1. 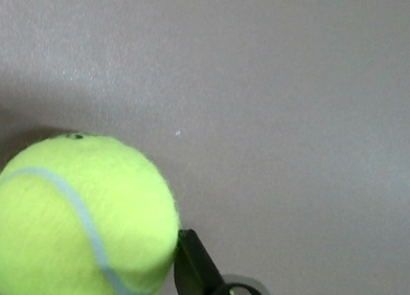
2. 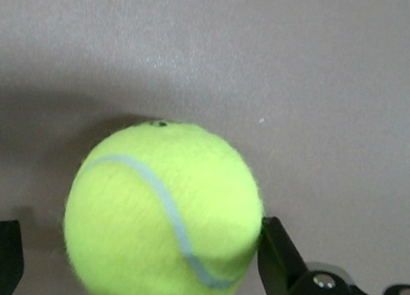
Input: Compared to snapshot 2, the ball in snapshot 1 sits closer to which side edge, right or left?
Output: Left.
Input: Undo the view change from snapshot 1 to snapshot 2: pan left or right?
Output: Right.
